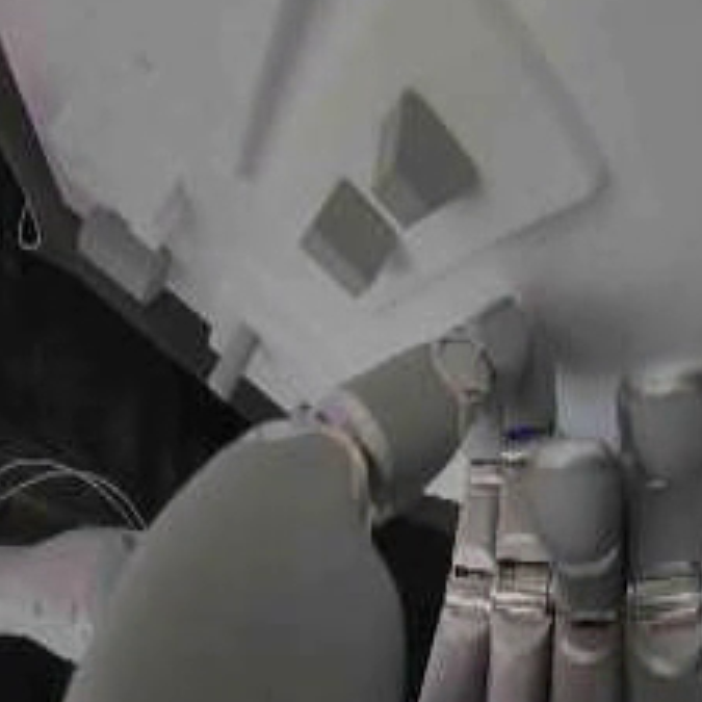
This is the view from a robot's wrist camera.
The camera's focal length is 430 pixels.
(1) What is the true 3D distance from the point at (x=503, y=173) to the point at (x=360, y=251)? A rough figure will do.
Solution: The distance is about 42mm.
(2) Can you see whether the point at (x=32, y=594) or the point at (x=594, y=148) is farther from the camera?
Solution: The point at (x=32, y=594) is deeper.
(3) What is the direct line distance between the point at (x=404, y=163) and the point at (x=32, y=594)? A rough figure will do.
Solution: Somewhere around 466mm.
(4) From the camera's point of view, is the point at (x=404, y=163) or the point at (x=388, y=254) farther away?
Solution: The point at (x=388, y=254) is the more distant one.
